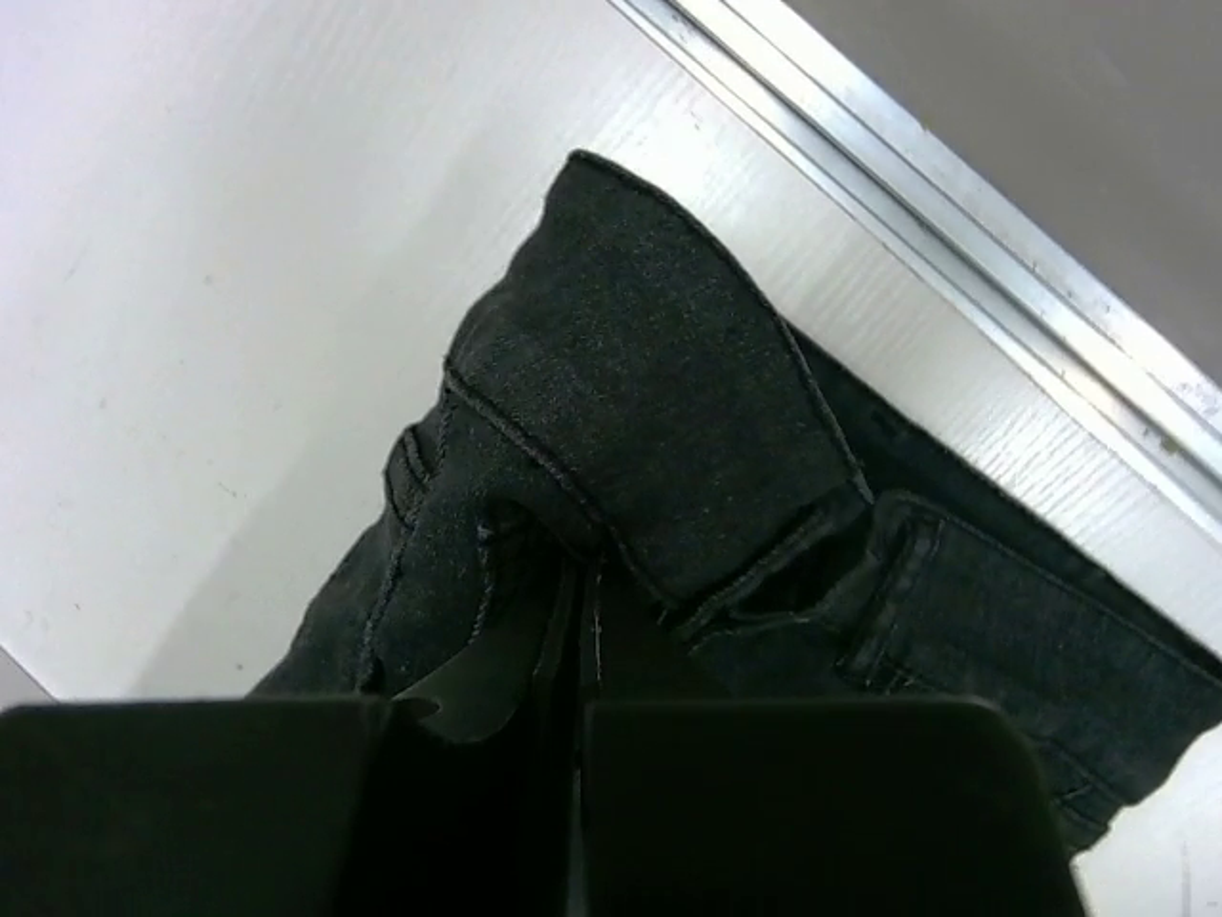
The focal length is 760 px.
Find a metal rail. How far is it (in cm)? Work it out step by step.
Pixel: (955, 230)
Endpoints: (917, 272), (992, 187)
Apparent span = sqrt((992 - 917)**2 + (272 - 187)**2) = 113 px
True span ~ 3.5 cm
Distance from the camera = focal length * true span / apparent span = 760 * 3.5 / 113 = 23.5 cm
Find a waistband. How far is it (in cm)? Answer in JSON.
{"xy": [640, 392], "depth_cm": 13.6}
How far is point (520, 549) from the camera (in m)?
0.135
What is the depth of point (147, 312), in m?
0.282
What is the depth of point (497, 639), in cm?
9.6
